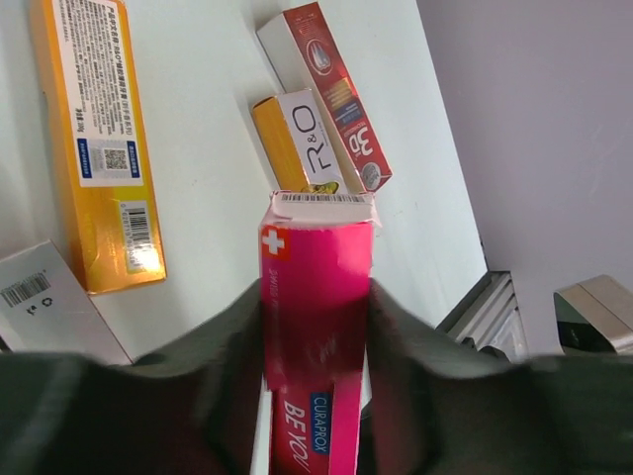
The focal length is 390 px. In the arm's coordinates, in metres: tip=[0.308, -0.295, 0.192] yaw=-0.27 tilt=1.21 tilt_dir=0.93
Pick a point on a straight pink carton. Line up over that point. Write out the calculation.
Straight pink carton: at (315, 237)
Spot straight below the gripper: (144, 298)
Offset right in the picture ≈ -0.030 m, after correcting for the viewing angle (in raw pixels, the point is right of the landing spot)
Offset up in the picture ≈ 0.011 m
Picture right, in the arm's axes = (cos(yaw), sin(yaw)) = (cos(-0.27), sin(-0.27)) = (0.964, -0.267)
Picture up, in the arm's axes = (-sin(yaw), cos(yaw)) = (0.267, 0.964)
Move = offset right × picture right + offset up × picture up = -0.030 × (0.964, -0.267) + 0.011 × (0.267, 0.964) = (-0.026, 0.019) m
New position = tip + move = (0.308, -0.295) + (-0.026, 0.019) = (0.282, -0.276) m
Length of the move = √((-0.026)² + 0.019²) = 0.032 m
Already lined up (within 0.02 m)? 0.032 ≥ 0.02, so no
